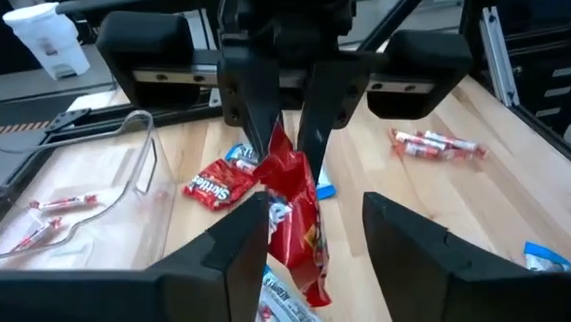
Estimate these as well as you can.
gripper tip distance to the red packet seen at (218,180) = 12.4 in.
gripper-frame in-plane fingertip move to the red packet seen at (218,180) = 4.0 in to the left, 4.7 in down.
